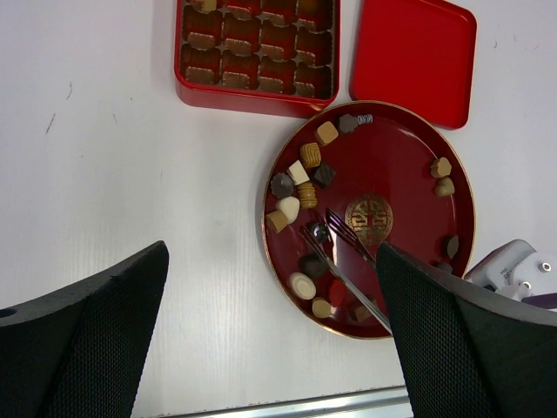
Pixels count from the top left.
To make more packing room between the gripper and the gold emblem, which direction should the gold emblem be pushed, as seen from the camera, left or right?
Right
Measuring the gold emblem's sideways offset from the gripper along the camera's right-to-left axis, is it positive or negative?
Negative
Is the red plate at column 381, row 161 closest to the left or right edge of the photo?
Right
